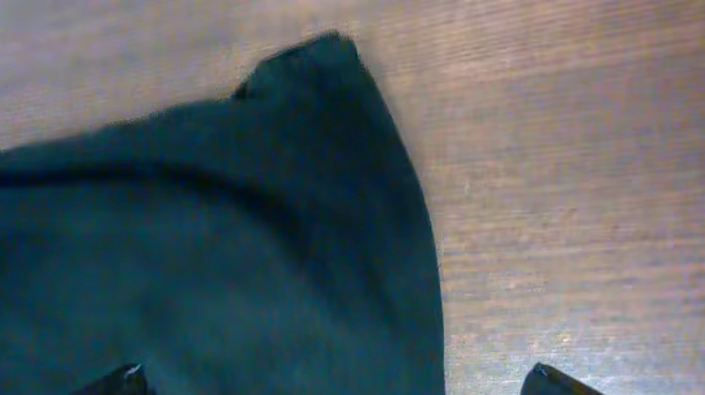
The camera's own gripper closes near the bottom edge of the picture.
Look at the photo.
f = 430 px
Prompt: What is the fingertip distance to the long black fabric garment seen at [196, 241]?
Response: about 0.123 meters

